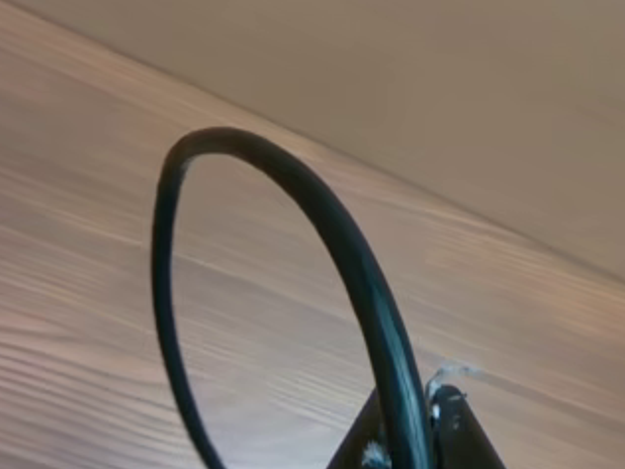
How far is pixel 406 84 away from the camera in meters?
0.55

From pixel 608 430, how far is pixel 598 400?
29 millimetres

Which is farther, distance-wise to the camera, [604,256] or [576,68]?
[604,256]

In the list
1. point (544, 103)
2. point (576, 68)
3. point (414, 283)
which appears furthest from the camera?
point (414, 283)

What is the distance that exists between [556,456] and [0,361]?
451 mm

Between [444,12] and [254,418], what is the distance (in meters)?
0.34

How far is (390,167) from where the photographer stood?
64.5 cm

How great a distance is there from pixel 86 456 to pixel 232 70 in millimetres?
332

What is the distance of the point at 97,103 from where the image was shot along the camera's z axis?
593mm

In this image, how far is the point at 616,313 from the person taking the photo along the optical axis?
2.190 feet

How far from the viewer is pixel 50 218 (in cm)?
53.5

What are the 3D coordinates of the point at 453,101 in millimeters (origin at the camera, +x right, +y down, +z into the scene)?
(124, -117, 549)

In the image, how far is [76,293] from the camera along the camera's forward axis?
515 millimetres

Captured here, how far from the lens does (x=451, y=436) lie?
0.07m

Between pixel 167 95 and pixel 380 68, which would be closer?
pixel 380 68

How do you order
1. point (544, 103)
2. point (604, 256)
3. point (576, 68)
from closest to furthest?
point (576, 68)
point (544, 103)
point (604, 256)

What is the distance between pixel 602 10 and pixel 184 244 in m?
0.38

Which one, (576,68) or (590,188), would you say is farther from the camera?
(590,188)

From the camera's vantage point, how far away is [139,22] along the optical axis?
58.4 centimetres

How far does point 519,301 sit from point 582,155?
16.6 cm

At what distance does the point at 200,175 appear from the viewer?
1.941 ft

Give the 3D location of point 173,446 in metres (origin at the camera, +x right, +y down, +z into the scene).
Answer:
(-0.094, 0.147, 0.485)

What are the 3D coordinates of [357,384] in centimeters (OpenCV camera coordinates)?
(3.9, 12.4, 54.5)
